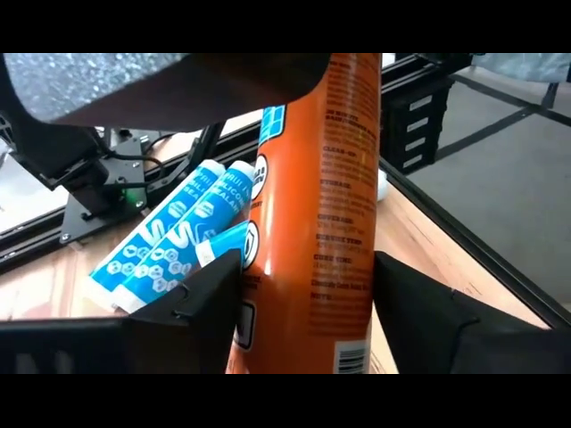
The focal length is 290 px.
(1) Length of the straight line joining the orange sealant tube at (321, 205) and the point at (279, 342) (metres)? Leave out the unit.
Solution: 0.042
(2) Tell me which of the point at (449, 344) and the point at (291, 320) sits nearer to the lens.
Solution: point at (449, 344)
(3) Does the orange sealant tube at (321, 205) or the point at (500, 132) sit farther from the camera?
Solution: point at (500, 132)
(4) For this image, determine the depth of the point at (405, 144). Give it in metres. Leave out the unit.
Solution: 0.539
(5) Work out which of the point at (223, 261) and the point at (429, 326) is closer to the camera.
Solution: point at (429, 326)
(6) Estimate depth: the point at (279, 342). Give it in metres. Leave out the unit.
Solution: 0.083
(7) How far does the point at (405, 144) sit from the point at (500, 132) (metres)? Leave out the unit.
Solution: 1.425
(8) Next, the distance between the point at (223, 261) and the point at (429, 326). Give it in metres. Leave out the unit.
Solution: 0.061
